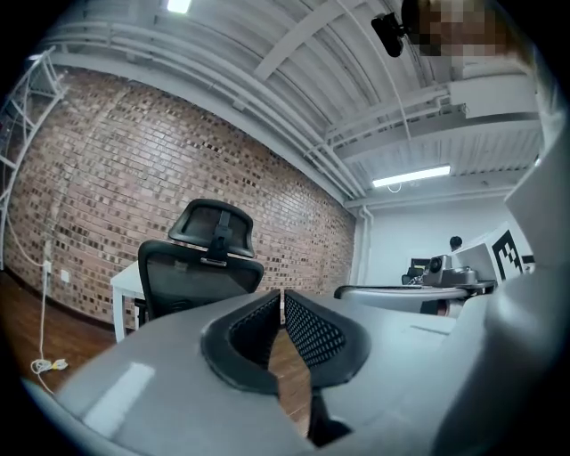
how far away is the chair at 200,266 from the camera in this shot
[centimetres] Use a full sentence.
The range from the camera to the chair at 200,266 is 43.5 cm.
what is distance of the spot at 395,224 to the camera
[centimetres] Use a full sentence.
The spot at 395,224 lies at roughly 255.6 cm from the camera.
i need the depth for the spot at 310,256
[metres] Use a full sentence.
From where the picture was taken, the spot at 310,256 is about 2.116 m away.
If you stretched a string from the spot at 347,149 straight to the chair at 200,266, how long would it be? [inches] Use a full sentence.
The segment joining the spot at 347,149 and the chair at 200,266 has a length of 98.3 in.
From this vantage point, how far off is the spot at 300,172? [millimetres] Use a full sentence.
The distance between the lens and the spot at 300,172 is 2043 mm.
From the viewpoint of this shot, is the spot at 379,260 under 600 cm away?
yes
